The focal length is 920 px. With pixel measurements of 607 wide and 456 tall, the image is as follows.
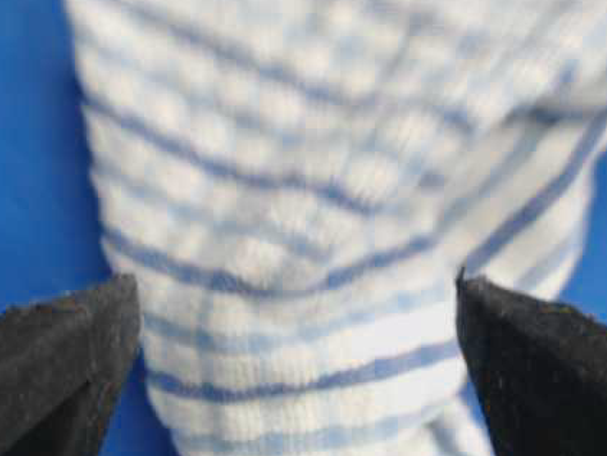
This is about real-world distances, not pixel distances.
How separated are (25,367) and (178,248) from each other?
3.97 inches

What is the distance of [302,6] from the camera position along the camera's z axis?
0.803ft

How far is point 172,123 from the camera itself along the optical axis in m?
0.23

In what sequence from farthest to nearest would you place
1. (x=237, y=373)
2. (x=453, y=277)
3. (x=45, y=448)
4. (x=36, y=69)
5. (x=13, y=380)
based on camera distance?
(x=36, y=69), (x=453, y=277), (x=237, y=373), (x=45, y=448), (x=13, y=380)

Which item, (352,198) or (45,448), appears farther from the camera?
(352,198)

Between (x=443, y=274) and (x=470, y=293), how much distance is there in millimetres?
59

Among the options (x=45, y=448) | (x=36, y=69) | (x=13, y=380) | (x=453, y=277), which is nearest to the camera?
(x=13, y=380)

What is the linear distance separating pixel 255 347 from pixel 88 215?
0.09 meters

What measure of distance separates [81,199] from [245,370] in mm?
92

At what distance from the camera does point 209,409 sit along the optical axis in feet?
0.61

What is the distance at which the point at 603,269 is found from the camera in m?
0.25

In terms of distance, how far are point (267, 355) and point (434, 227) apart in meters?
0.06

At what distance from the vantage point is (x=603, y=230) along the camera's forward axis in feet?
0.84

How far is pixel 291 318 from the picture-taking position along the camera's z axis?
0.19 metres

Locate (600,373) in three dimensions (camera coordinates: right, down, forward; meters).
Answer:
(0.035, 0.017, 0.108)

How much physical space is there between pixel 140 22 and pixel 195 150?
0.04 meters

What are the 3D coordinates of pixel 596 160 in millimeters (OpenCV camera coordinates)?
(83, -19, 262)

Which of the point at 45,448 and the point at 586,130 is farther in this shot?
the point at 586,130

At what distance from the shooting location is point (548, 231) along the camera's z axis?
22.9 centimetres

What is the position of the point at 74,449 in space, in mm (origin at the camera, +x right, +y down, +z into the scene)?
(-34, 33, 134)

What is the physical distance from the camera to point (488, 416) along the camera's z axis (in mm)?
146

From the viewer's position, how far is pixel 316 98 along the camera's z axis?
0.23 meters
